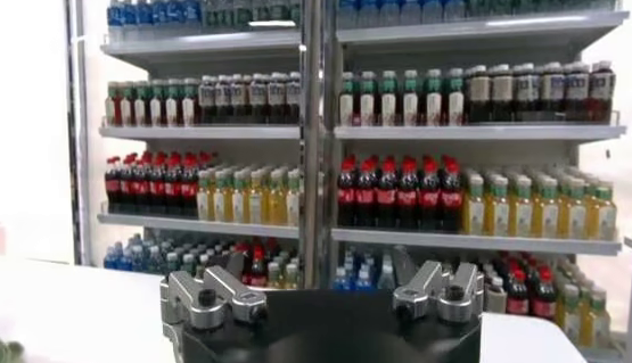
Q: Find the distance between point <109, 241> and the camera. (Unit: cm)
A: 213.3 cm or so.
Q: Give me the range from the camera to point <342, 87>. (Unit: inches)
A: It's roughly 52.3 in from the lens.
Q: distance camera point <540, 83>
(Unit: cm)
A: Estimated at 119.0 cm.
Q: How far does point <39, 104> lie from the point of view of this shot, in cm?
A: Somewhere near 229.1 cm.
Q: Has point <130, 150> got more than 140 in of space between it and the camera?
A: No.
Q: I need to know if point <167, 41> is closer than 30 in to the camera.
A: No.
